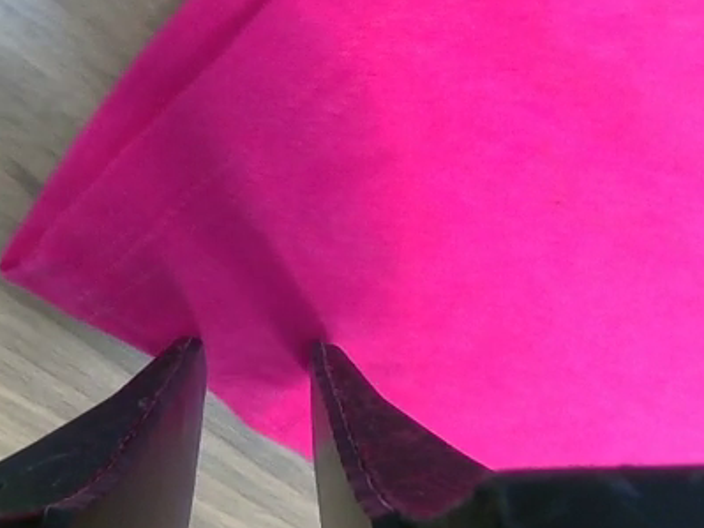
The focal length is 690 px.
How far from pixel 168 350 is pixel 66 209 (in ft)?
0.115

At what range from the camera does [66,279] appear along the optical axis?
13.2 centimetres

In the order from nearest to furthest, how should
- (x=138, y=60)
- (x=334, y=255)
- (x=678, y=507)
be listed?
(x=678, y=507) → (x=138, y=60) → (x=334, y=255)

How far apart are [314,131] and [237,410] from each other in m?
0.073

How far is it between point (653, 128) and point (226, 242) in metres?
0.085

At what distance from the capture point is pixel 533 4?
119 mm

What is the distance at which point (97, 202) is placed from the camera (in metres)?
0.124

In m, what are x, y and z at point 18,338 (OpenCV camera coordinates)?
(-0.071, 0.016, 0.140)

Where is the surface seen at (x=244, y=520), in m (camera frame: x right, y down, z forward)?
(-0.030, 0.072, 0.191)

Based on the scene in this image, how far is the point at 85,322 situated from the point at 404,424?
0.245 feet

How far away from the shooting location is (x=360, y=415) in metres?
0.113

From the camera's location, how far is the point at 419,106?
0.126 meters

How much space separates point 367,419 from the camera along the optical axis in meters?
0.112

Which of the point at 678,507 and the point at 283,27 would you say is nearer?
the point at 678,507

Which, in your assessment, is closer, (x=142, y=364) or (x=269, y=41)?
(x=269, y=41)

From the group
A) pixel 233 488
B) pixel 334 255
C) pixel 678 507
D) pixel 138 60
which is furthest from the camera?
pixel 233 488

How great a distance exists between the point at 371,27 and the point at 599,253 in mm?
74

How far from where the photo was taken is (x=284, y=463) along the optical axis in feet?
0.591

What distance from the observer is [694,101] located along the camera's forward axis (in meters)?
0.137

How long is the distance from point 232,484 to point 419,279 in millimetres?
79

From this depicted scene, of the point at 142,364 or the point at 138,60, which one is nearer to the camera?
the point at 138,60

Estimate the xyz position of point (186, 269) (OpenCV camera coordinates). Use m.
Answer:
(-0.033, 0.001, 0.135)

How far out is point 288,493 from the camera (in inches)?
7.40
